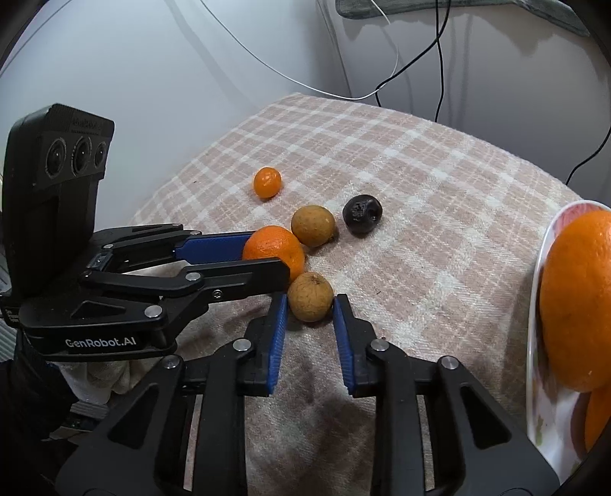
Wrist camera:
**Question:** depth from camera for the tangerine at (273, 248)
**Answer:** 0.128 m

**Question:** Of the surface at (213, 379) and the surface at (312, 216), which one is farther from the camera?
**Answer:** the surface at (312, 216)

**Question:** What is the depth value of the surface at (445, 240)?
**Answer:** 0.132 m

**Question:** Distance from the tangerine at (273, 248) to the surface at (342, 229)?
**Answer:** 0.055 m

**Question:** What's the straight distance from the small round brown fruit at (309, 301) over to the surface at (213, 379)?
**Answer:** 0.065 m

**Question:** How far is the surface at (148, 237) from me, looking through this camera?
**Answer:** 0.131 m

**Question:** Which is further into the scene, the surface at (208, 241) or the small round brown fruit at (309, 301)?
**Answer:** the surface at (208, 241)

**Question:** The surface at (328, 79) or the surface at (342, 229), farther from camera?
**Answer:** the surface at (328, 79)

